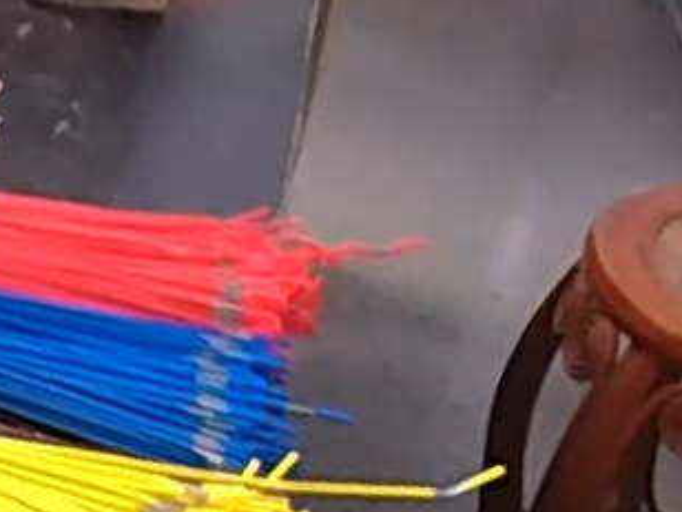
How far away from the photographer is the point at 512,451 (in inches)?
48.96

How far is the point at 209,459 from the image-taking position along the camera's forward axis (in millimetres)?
513

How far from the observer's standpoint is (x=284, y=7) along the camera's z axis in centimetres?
92.7

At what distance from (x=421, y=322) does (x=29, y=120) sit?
1004 millimetres

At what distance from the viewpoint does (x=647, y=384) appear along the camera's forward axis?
1.068m

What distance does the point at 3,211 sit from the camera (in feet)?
1.934

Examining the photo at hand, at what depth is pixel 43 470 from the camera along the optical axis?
45.6cm

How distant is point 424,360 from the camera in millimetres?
1667

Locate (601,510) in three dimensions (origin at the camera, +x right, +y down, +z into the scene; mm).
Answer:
(230, 231, 1342)

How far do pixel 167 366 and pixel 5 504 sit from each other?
0.352 ft

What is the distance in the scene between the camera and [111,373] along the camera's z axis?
1.723 ft

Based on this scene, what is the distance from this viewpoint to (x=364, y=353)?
1.622 meters

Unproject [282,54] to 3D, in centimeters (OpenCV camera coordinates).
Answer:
(-3.6, -11.8, 86.4)

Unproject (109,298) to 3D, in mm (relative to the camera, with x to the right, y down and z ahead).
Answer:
(-92, 16, 567)

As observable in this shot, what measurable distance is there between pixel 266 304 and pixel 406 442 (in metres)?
0.888
